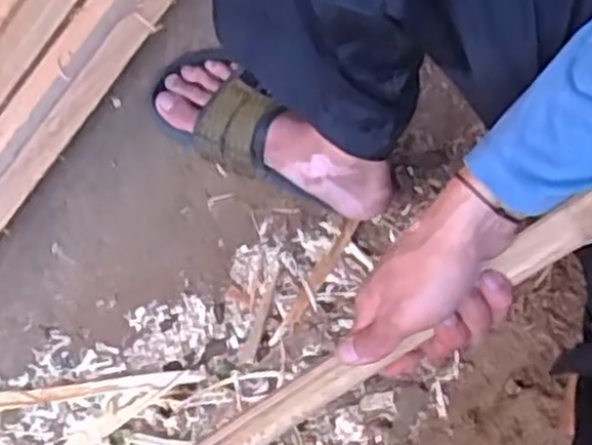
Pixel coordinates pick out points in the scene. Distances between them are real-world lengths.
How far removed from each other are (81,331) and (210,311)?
5.21 inches

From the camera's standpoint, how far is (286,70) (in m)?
0.696

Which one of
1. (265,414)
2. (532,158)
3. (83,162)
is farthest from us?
(83,162)

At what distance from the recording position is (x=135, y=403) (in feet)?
2.743

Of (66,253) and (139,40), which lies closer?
(139,40)

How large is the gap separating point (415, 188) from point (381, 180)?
135 mm

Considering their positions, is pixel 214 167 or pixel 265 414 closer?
pixel 265 414

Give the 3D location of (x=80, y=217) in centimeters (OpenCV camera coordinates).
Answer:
(-21.3, -0.4, 80.1)

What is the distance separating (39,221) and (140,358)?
0.573 feet

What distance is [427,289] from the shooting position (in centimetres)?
46.8

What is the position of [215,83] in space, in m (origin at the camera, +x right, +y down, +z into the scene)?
(-0.080, -0.139, 0.807)

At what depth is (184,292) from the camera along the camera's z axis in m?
0.846

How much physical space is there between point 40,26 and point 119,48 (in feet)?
0.245

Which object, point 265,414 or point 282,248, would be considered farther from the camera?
point 282,248

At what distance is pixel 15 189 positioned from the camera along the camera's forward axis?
0.703 metres

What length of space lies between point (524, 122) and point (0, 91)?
0.421 metres

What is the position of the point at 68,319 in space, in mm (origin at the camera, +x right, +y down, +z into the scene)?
(-230, 98, 815)

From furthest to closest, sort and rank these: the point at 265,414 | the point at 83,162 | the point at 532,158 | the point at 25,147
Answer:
the point at 83,162 → the point at 25,147 → the point at 265,414 → the point at 532,158

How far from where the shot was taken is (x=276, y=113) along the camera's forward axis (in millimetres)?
761

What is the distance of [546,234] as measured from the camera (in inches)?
19.46

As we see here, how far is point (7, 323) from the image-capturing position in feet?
2.627

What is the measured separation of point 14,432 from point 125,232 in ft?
0.762

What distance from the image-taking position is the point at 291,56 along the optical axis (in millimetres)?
669
